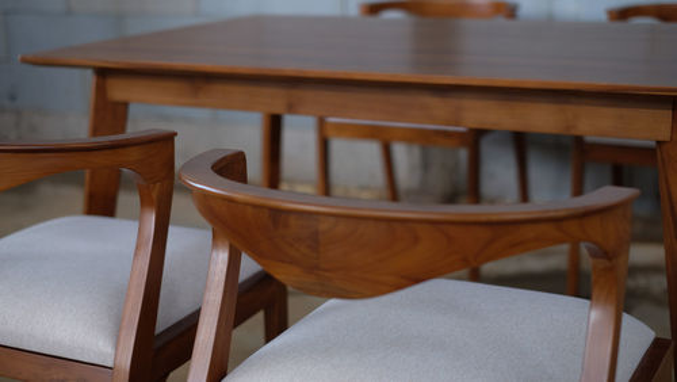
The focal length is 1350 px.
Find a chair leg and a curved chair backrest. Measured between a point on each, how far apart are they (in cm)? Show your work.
Chair leg: at (576, 193), depth ≈ 330.1 cm
Curved chair backrest: at (389, 232), depth ≈ 175.8 cm
Offset in the image plane ≈ 51.8 cm
Depth offset = 330.1 - 175.8 = 154.3 cm
Distance = √(offset in the image plane² + depth offset²) = √(51.8² + 154.3²) = 162.8 cm
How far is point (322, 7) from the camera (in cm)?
432.4
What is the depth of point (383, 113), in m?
2.516
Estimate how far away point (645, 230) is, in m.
3.908
